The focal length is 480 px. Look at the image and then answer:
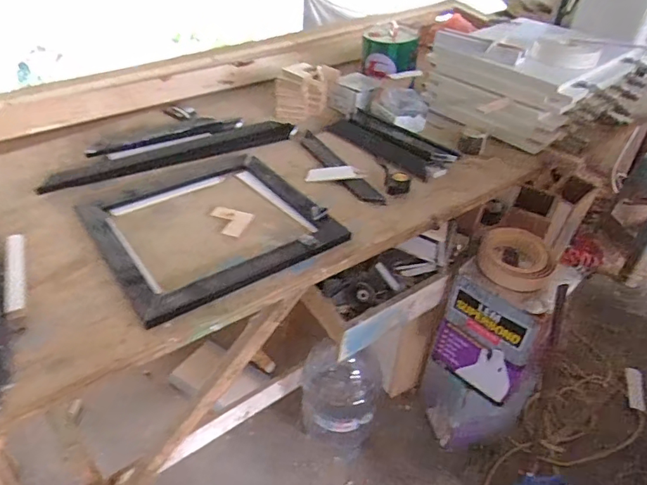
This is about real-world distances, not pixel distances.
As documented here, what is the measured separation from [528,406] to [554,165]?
75.1 cm

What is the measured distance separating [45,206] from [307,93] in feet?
2.524

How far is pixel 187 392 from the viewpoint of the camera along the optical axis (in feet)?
5.295

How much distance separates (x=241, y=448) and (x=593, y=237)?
165.4 centimetres

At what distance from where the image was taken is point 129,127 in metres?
1.400

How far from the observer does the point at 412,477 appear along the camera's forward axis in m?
1.412

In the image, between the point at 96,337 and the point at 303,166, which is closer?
the point at 96,337

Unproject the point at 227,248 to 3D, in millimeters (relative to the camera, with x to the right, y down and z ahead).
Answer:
(-197, 12, 983)

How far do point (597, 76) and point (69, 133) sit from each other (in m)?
1.437

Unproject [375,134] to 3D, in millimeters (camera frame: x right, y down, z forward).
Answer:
(142, -294, 1302)

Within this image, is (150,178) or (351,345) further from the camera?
(150,178)

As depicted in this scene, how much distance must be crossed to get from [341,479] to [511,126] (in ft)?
3.589

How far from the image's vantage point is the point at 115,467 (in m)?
1.402

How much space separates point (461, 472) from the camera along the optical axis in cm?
141.8

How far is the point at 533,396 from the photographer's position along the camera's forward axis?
4.904ft

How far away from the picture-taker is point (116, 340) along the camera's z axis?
0.771 m

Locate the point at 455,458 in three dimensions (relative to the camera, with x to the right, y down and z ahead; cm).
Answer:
(39.9, 65.4, 144.9)

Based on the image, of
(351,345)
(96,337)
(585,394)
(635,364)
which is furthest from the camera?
(635,364)

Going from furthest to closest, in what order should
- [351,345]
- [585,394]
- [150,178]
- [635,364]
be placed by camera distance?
[635,364]
[585,394]
[150,178]
[351,345]

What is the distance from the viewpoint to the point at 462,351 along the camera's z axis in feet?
4.057

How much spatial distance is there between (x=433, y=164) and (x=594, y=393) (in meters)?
0.944

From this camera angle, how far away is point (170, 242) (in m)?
1.011
